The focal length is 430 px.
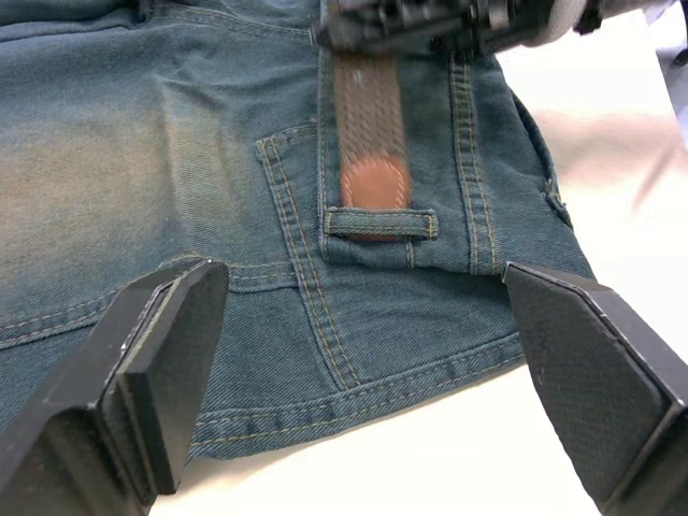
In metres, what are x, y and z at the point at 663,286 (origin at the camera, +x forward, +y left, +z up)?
(0.233, -0.178, -0.016)

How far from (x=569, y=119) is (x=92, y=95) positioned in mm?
292

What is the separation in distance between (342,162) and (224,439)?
5.51 inches

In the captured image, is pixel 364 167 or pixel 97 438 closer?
pixel 97 438

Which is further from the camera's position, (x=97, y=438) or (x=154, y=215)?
(x=154, y=215)

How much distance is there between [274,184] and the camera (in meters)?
0.233

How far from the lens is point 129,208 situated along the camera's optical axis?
8.60 inches

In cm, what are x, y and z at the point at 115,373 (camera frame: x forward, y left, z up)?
(6.0, 3.3, -1.7)

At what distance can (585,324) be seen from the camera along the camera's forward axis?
74 mm

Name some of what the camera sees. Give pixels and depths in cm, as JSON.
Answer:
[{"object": "braided belt", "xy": [374, 128], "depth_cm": 21.3}]

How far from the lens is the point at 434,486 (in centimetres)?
18.2

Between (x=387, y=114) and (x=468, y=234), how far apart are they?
0.240ft

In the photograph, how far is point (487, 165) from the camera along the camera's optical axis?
0.759ft

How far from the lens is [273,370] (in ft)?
0.617

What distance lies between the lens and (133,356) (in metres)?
0.063

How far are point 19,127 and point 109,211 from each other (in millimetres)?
74

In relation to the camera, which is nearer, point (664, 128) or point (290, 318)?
point (290, 318)

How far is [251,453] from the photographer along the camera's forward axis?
0.174 metres
